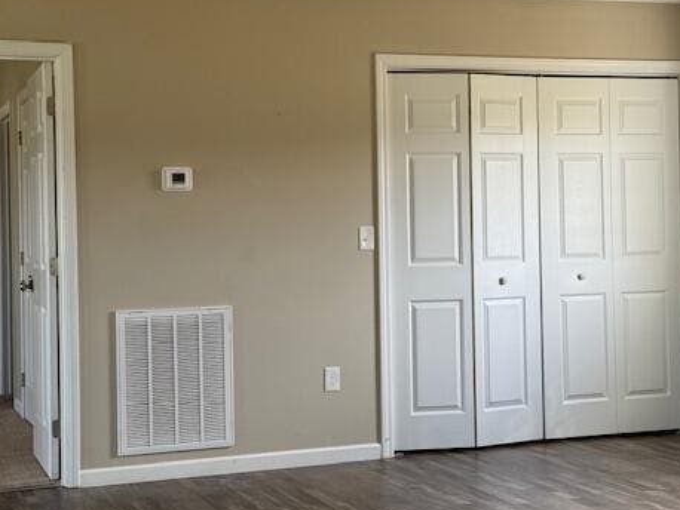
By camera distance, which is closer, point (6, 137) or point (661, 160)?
point (661, 160)

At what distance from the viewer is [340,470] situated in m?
5.73

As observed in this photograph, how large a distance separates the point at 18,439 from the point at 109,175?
1.97m

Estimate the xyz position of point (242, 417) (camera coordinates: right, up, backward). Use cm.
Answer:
(-47, -79, -577)

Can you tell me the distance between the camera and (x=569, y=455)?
5989 millimetres

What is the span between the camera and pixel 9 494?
538 centimetres

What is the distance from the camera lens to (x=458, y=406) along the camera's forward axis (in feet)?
20.2

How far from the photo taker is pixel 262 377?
229 inches

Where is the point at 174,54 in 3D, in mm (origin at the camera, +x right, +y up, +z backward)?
(-792, 962, -5617)

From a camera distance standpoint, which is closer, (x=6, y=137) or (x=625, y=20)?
(x=625, y=20)

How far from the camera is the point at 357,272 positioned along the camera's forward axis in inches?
235

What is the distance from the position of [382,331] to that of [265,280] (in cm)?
67

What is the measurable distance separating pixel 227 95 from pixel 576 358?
93.1 inches

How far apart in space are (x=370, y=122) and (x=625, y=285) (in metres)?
1.73

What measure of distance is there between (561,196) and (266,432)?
2026mm

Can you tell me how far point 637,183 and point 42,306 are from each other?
3.24 m

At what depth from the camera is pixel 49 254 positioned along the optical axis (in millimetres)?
5552

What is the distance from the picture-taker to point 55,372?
553cm

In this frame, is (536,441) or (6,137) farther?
(6,137)

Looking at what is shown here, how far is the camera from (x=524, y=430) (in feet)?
20.6

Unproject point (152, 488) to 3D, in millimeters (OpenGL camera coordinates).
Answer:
(-859, -1070, -5437)
